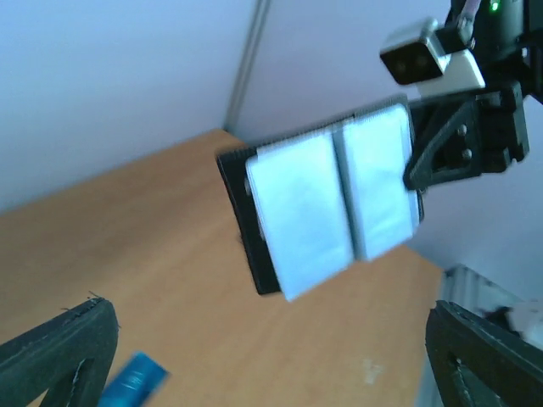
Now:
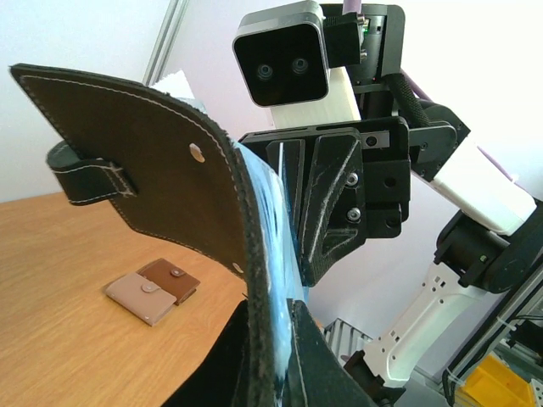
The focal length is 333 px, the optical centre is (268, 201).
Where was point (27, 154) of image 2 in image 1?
[156, 112]
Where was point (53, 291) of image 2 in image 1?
[199, 241]
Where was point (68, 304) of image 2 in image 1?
[213, 254]
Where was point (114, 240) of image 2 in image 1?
hidden
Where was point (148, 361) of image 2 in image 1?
[287, 306]
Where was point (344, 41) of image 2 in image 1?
moved
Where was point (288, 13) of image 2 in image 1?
moved
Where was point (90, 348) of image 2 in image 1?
[238, 293]
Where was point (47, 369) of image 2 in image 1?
[210, 311]
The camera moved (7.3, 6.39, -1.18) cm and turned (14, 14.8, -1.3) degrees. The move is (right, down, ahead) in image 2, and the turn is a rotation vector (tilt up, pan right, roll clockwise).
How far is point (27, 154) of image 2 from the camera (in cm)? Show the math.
Match in image 1: (156, 112)
Lens distortion: small
Without the rotation = (156, 112) rotated by (-14, -14.8, 1.3) degrees = (56, 186)
Disparity in y = 186 − 154 = 32 px
Pixels from centre = 186 − 201 = -15 px
Depth = (focal length × move down − pixels from centre × move ahead) ÷ disparity = (333 × 6.39 − (-15) × (-1.18)) ÷ 32 = (2127.87 − 17.7) ÷ 32 = 2110.17 ÷ 32 = 65.9 cm
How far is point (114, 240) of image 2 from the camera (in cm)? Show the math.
Match in image 1: hidden, so can't triangulate
Estimated depth ≈ 73.3 cm
